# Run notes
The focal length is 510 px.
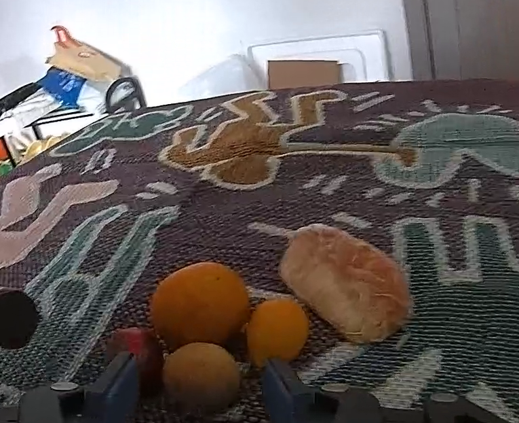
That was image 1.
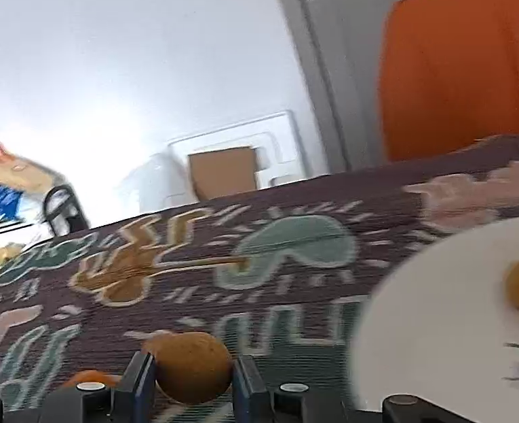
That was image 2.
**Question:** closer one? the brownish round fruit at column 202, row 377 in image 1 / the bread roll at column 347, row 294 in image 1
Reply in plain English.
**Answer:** Pretty sure it's the brownish round fruit.

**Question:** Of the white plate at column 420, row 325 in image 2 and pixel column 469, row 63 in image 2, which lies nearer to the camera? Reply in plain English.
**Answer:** Closer: the white plate at column 420, row 325 in image 2

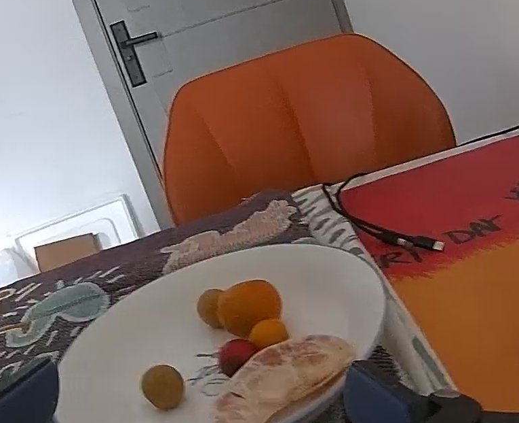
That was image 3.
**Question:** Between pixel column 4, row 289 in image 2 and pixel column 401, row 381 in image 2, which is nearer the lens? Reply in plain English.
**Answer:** Pixel column 401, row 381 in image 2, by the look of it.

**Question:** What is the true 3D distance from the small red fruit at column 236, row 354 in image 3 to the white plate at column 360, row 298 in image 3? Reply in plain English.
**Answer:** Best guess: 7.8 cm.

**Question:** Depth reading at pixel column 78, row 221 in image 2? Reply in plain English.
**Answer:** That's 196.4 cm.

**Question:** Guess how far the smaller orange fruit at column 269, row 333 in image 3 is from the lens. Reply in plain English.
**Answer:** Approximately 29.2 cm.

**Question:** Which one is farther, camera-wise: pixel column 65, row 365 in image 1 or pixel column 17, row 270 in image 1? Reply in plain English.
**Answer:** That's pixel column 17, row 270 in image 1.

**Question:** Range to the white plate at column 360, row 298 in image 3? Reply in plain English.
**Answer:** Somewhere near 28.7 cm.

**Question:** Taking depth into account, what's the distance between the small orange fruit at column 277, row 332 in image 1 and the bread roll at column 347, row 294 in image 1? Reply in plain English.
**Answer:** ~3.4 cm

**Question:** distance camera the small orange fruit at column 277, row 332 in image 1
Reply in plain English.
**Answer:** It's roughly 18.0 cm from the lens.

